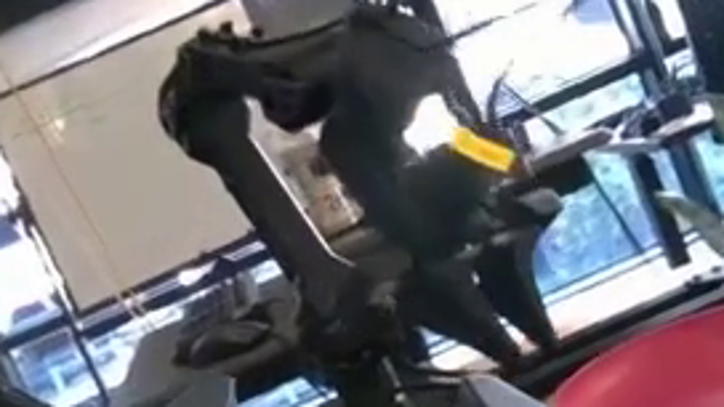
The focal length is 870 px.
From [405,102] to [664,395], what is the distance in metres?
0.330

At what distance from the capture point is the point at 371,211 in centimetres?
58.5

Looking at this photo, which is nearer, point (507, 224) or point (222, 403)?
point (222, 403)

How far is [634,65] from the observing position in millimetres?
3701

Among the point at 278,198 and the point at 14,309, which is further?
the point at 14,309

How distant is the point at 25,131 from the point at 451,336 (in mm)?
3353

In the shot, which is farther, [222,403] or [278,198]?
[278,198]

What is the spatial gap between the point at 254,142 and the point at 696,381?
45.8 centimetres

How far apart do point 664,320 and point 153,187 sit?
299.3 cm

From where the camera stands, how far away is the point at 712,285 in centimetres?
83.4

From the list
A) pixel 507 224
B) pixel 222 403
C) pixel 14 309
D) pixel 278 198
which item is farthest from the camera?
pixel 14 309

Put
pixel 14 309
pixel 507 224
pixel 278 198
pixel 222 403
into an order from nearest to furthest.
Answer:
pixel 222 403
pixel 507 224
pixel 278 198
pixel 14 309

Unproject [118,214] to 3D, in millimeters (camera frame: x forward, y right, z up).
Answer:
(3561, -1030, -45)

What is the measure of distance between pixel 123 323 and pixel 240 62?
307.9 cm

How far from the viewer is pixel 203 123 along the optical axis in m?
0.808

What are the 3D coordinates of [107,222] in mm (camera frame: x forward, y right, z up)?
(3563, -1077, -79)

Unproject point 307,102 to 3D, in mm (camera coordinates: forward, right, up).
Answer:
(598, -39, 68)

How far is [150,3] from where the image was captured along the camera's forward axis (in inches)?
143.95

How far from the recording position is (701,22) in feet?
7.665

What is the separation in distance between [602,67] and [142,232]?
79.69 inches

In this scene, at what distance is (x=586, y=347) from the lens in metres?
0.806

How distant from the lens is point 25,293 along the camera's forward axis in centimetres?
365.1

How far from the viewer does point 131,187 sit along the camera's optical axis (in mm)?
3561
